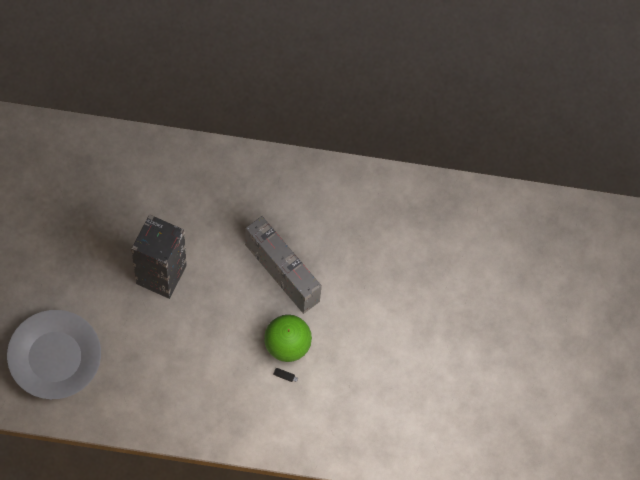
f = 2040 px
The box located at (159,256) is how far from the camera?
The estimated depth of the box located at (159,256) from the camera is 3.43 meters.
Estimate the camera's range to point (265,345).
The z-distance from the camera to point (265,345) is 3.54 meters.
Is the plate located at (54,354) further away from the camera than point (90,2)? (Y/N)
N.
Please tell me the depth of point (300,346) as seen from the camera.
The estimated depth of point (300,346) from the camera is 3.51 meters.
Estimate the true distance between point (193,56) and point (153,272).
The segment joining point (193,56) and point (153,272) has a length of 1.05 meters.
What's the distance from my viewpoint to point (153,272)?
The camera sees point (153,272) at a depth of 3.50 meters.
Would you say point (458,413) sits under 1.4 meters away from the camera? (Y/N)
N.
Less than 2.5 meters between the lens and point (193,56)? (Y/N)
N.
